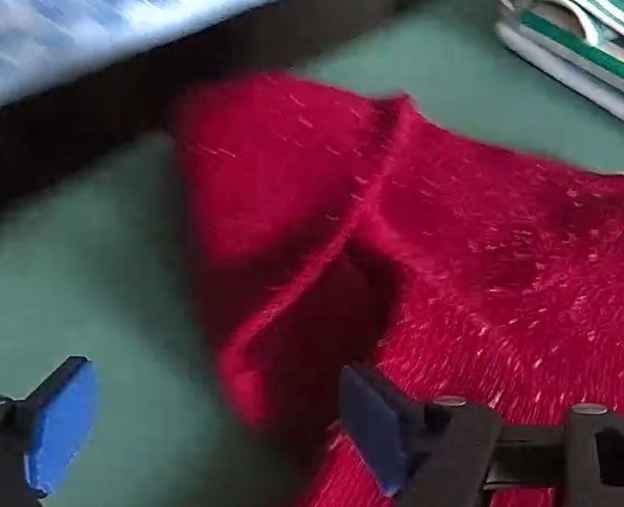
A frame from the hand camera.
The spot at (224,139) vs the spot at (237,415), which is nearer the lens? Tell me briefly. The spot at (237,415) is the nearer one.
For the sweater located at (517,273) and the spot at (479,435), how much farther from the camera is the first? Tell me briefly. 17.8 cm farther.
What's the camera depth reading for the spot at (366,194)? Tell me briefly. 26.5 cm or so.
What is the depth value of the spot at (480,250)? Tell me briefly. The spot at (480,250) sits about 27.1 cm away.
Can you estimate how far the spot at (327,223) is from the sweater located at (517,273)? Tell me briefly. Somewhere around 8.6 cm.
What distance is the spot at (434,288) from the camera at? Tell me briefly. Approximately 24.4 cm.
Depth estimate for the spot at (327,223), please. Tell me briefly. 25.5 cm or so.
